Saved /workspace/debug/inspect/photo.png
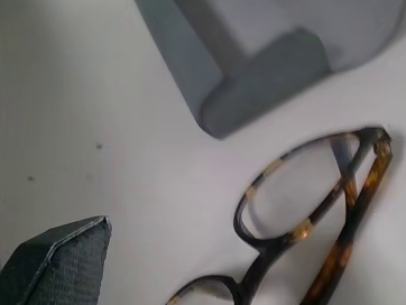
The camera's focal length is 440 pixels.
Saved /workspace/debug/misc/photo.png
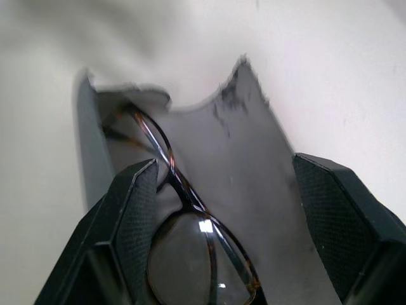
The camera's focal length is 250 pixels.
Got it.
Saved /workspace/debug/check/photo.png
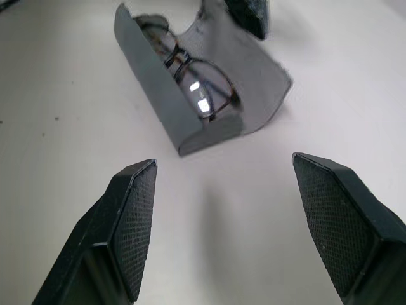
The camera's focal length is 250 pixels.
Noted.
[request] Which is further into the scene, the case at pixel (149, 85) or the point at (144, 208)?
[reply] The case at pixel (149, 85) sits farther back.
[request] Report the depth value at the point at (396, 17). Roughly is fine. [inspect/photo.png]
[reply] Roughly 0.18 m from the viewpoint.
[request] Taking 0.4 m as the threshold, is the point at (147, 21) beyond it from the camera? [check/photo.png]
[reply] No
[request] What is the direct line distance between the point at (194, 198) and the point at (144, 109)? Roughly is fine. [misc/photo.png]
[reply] 0.07 m or so.
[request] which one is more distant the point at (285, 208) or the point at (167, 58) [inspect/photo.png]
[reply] The point at (167, 58) is more distant.
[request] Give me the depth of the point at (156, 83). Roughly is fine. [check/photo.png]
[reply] The camera is 0.20 m from the point at (156, 83).
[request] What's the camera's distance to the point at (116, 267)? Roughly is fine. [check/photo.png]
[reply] The depth is 0.06 m.
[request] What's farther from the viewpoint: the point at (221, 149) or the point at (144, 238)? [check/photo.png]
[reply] That's the point at (221, 149).
